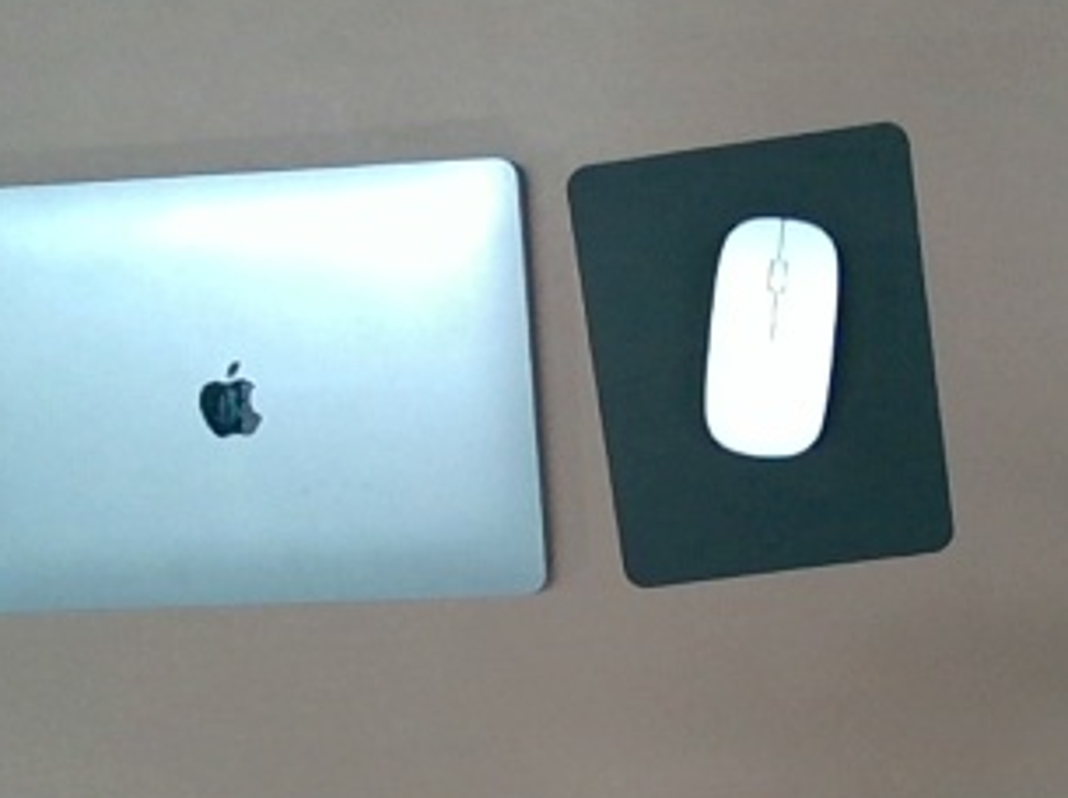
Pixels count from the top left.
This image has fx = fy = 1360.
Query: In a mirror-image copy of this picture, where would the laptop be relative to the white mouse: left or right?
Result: Right
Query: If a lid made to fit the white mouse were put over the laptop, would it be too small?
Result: Yes
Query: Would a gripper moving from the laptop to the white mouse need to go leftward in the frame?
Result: No
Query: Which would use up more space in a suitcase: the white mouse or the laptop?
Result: The laptop
